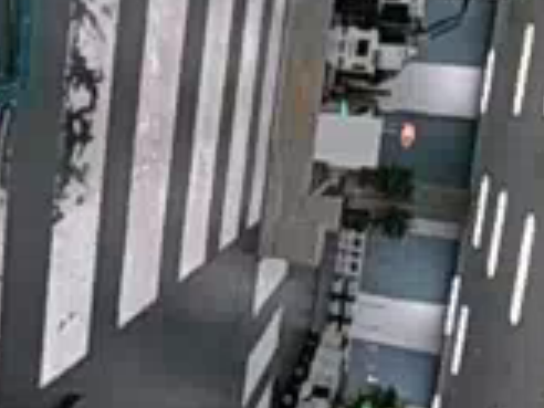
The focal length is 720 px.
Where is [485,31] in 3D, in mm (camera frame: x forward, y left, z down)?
(14725, -4167, -3428)

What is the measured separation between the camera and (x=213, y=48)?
13.537ft

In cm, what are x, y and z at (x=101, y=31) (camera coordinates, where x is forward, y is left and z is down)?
(261.2, 63.9, -64.7)

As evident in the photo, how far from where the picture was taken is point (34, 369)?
8.239 feet

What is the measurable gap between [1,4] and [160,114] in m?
3.028

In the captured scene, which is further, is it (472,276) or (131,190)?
(472,276)

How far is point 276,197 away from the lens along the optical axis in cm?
682.9

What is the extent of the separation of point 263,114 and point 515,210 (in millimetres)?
5015

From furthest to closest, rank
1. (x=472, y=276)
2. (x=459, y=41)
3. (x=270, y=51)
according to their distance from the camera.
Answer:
(x=459, y=41)
(x=472, y=276)
(x=270, y=51)

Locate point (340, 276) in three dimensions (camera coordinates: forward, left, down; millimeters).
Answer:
(15833, -1400, 1551)

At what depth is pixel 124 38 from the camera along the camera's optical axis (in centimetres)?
283.3

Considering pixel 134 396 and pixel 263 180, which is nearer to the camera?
pixel 134 396

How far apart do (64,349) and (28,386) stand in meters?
0.266

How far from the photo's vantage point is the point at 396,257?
15786 mm

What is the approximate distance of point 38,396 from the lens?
2.566 metres

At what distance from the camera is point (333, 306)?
15.765 m

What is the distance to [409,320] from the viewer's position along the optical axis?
51.743 ft

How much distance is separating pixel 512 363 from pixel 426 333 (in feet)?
24.063

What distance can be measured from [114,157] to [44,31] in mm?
795

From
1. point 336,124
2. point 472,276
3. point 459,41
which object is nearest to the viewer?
point 336,124

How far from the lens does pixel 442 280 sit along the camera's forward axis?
51.308ft

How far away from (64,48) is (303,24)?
189.88 inches
